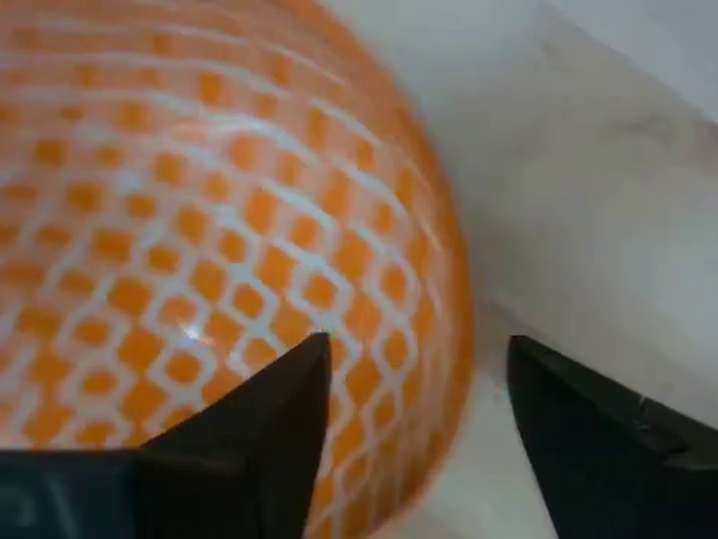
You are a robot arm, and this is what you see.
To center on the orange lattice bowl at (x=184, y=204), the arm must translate left.
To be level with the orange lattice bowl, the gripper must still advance four centimetres.
